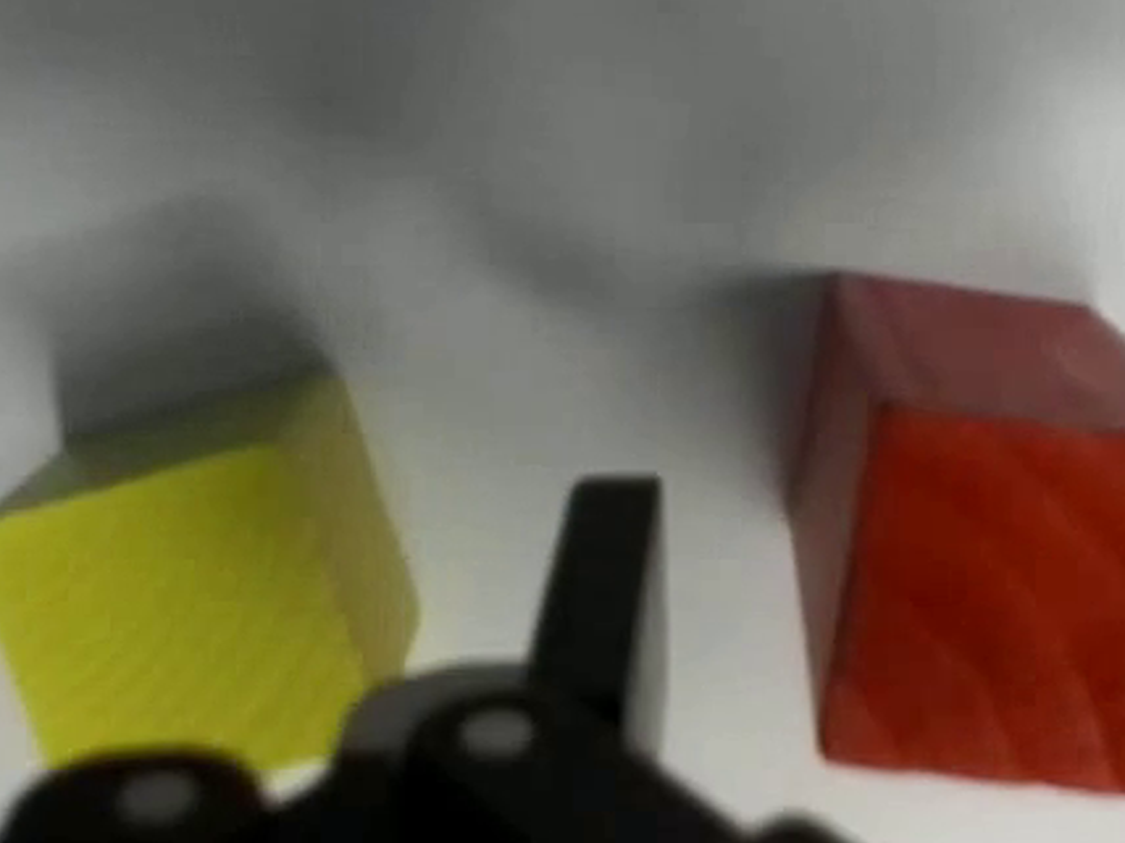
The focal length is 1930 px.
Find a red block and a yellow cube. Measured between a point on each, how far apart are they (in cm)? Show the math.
Red block: pixel (1023, 481), depth: about 14.2 cm
Yellow cube: pixel (193, 573), depth: about 16.9 cm
Gap across the image: about 7.0 cm
Depth gap = 16.9 - 14.2 = 2.7 cm
Straight-line distance = sqrt(gap across the image^2 + depth gap^2) = sqrt(7.0^2 + 2.7^2) = 7.5 cm
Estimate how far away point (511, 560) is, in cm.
20.0
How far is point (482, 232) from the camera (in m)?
0.19
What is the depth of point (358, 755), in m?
0.12
